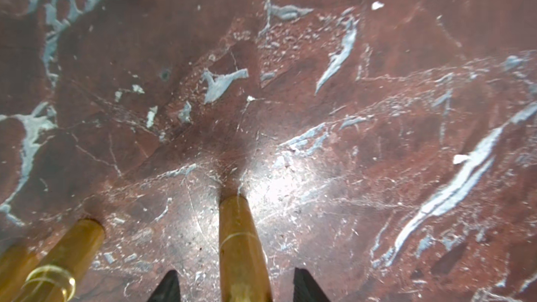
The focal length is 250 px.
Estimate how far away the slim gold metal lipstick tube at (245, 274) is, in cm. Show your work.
Physical size ≈ 1.9 cm
Edge pixels: (220, 277), (268, 273)
Apparent size = √((268 - 220)² + (277 - 273)²) = 48 px
Depth = focal length × physical size / apparent size = 250 × 1.9 / 48 = 9.9 cm
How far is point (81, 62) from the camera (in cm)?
11.8
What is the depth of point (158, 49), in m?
0.120
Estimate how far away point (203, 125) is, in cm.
13.1
